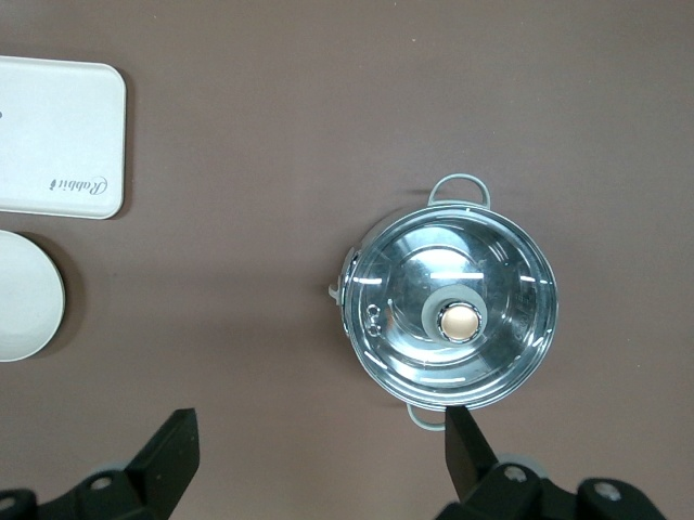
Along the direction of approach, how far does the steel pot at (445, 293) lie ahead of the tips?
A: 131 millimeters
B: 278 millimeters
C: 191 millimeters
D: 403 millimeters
B: 278 millimeters
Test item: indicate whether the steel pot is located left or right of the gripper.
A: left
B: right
B: right
